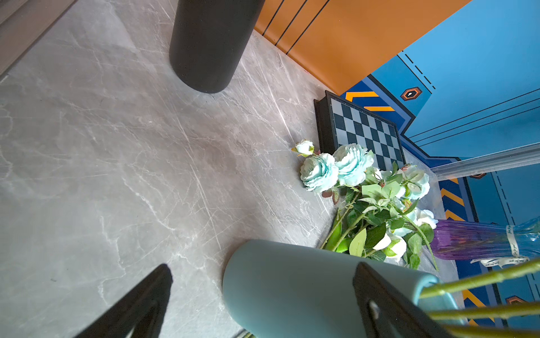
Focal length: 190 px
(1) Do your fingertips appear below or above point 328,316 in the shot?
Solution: above
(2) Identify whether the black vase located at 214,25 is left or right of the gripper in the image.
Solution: left
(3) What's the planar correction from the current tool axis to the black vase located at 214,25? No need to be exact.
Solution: left by 2 in, then up by 5 in
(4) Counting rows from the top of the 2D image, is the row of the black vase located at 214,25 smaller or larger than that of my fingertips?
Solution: smaller
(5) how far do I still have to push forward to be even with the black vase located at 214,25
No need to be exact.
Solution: roughly 8 in
